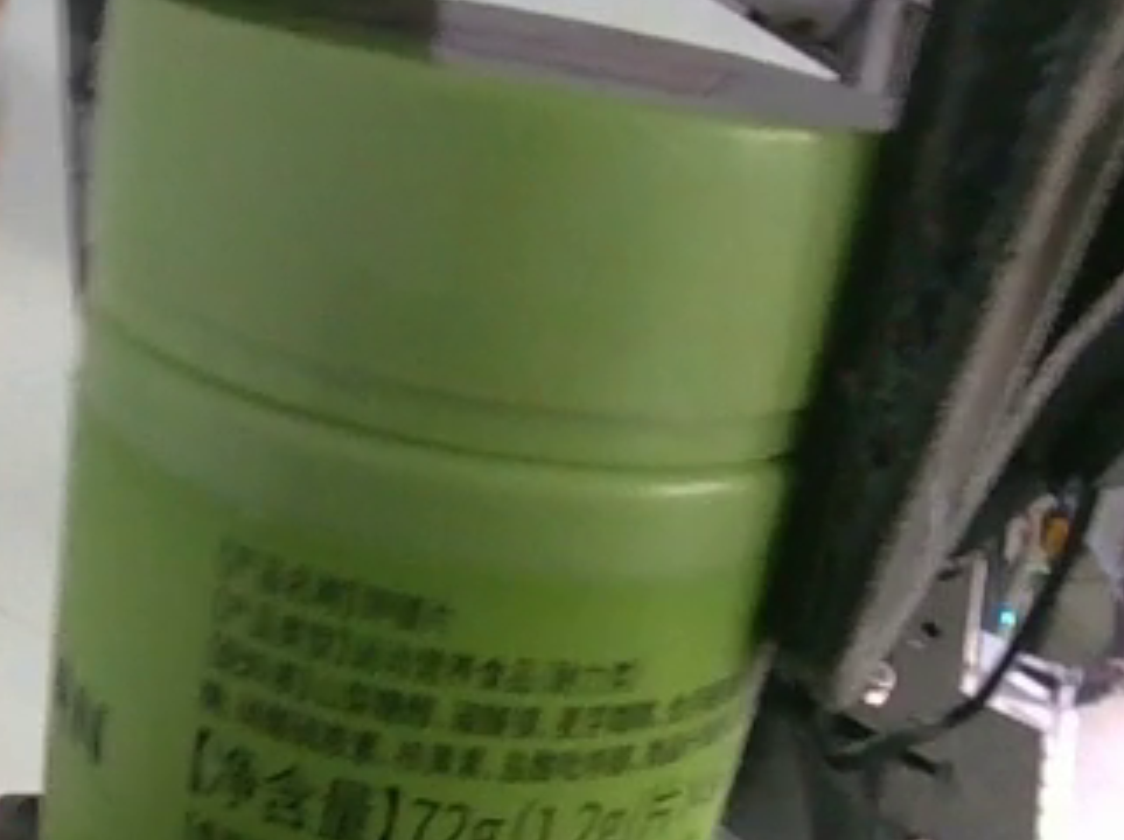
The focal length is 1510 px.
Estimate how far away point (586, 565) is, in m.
0.081
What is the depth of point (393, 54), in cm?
7.1
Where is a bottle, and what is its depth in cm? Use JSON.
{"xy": [463, 218], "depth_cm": 7.3}
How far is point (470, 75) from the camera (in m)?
0.070
